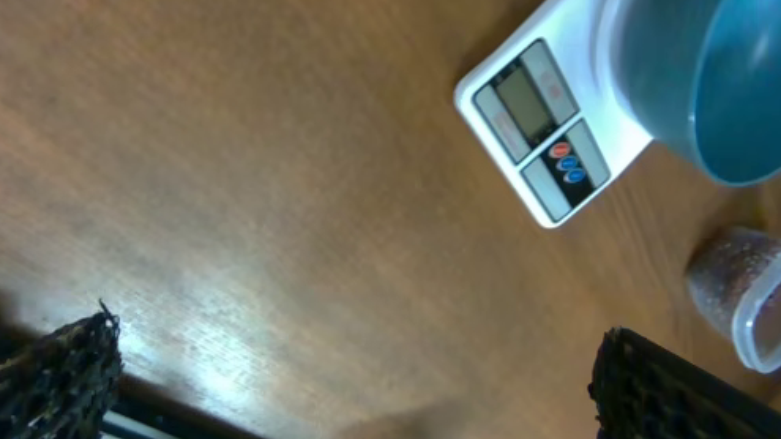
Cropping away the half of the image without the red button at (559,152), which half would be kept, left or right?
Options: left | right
right
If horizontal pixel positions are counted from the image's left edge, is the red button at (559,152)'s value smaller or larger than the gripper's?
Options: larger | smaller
larger
